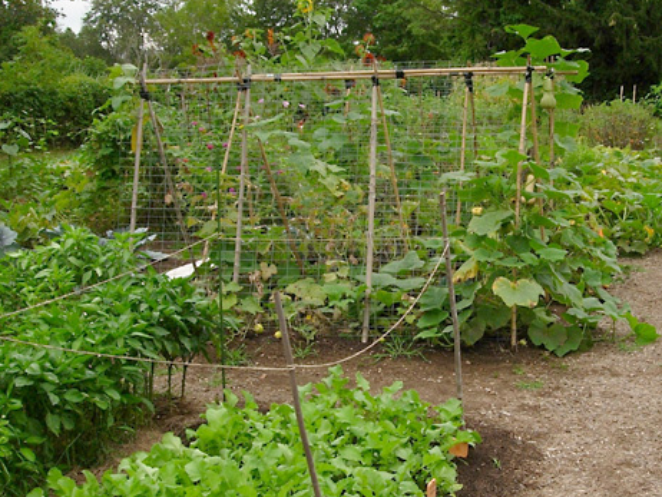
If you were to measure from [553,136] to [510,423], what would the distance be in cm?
236

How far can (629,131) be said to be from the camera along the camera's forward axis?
509 inches

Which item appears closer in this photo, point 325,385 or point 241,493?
point 241,493

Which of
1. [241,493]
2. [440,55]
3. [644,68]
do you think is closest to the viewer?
[241,493]

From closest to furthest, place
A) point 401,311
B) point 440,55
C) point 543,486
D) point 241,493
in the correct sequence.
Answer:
point 241,493, point 543,486, point 401,311, point 440,55

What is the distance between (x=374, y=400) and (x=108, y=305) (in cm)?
136

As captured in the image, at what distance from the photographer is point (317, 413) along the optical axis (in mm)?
3477

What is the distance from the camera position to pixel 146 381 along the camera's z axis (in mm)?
4097

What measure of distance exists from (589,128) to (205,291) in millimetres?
9224

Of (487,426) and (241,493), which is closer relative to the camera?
(241,493)

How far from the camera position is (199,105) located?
22.2ft

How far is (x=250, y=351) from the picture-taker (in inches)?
213

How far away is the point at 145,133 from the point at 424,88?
3449 millimetres

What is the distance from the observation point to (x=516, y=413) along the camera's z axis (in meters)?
4.37

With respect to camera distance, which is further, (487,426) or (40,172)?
(40,172)

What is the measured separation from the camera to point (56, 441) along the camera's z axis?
3449mm

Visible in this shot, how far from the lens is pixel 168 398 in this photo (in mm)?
4216

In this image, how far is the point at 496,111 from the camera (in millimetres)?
7641

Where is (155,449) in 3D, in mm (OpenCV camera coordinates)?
(-697, 798, 3159)

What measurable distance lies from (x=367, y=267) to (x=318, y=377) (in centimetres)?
98

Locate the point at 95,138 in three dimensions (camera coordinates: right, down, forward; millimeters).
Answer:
(-2134, -999, 7293)

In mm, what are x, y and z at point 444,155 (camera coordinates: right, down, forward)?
(953, -779, 6593)

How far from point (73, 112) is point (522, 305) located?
1535 cm
